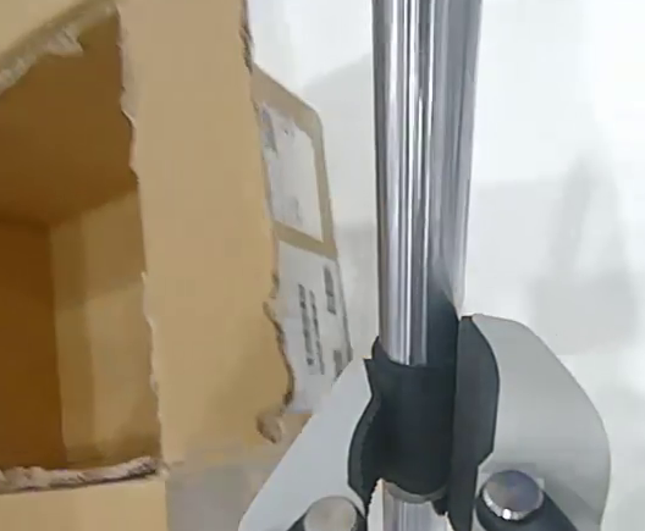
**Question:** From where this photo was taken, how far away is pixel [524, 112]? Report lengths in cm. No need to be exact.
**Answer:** Approximately 35 centimeters.

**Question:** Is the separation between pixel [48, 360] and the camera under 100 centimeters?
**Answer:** Yep.

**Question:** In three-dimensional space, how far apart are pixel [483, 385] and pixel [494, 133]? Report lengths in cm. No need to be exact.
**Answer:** Approximately 29 centimeters.

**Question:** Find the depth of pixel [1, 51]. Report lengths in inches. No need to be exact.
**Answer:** Approximately 15 inches.

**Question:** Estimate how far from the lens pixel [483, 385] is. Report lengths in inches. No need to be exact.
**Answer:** Approximately 4 inches.

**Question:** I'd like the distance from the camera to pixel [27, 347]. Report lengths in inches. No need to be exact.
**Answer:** Approximately 21 inches.

